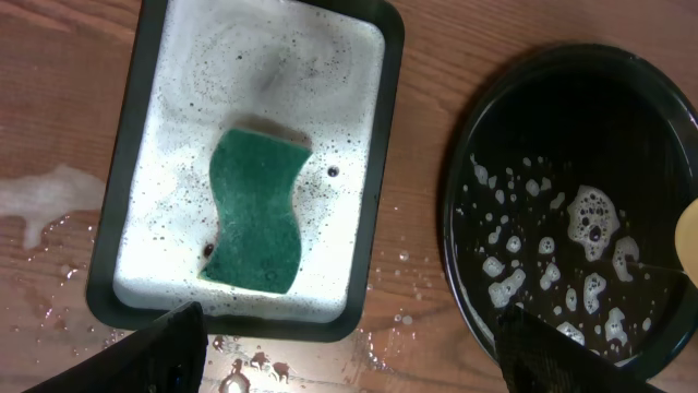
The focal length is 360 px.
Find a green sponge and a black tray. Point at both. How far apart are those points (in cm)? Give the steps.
Green sponge: pixel (257, 162), depth ≈ 25.8 cm
Black tray: pixel (124, 317), depth ≈ 23.8 cm
Offset in the image plane ≈ 13.7 cm
Depth offset = 25.8 − 23.8 = 2.0 cm
Total distance = √(offset in the image plane² + depth offset²) = √(13.7² + 2.0²) = 13.8 cm
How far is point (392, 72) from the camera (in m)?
0.306
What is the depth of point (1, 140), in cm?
24.3
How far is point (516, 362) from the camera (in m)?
0.085
